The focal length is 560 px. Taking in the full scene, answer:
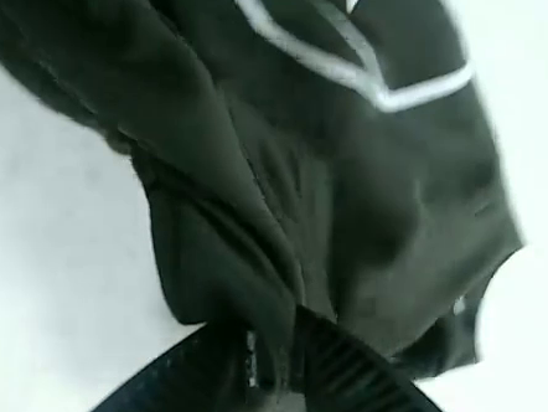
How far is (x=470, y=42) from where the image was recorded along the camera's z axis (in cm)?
18.7

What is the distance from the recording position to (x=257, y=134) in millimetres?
168

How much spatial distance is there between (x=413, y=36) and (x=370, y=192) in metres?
0.050

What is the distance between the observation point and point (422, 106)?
183mm

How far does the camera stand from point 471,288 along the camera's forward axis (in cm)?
20.6

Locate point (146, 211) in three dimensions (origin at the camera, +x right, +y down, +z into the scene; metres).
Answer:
(-0.040, 0.002, 0.178)

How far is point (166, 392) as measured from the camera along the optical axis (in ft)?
0.322

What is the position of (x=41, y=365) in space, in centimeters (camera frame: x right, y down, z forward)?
(-7.5, 5.2, 18.3)

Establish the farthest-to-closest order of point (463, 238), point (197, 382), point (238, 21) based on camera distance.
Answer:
point (463, 238), point (238, 21), point (197, 382)

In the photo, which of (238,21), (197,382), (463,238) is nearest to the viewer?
(197,382)

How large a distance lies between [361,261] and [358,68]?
0.062 m

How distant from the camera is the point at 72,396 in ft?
0.617

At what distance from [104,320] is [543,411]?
0.191 metres

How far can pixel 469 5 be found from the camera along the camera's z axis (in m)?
0.184

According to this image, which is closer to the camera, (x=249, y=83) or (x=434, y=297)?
(x=249, y=83)

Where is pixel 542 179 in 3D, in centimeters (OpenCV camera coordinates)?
(10.1, -1.0, 20.7)

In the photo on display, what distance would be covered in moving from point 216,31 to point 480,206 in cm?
10.9

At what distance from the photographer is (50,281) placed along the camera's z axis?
177 mm

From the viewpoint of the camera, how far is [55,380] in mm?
186

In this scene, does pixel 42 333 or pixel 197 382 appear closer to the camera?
pixel 197 382

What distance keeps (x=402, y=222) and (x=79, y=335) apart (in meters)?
0.112
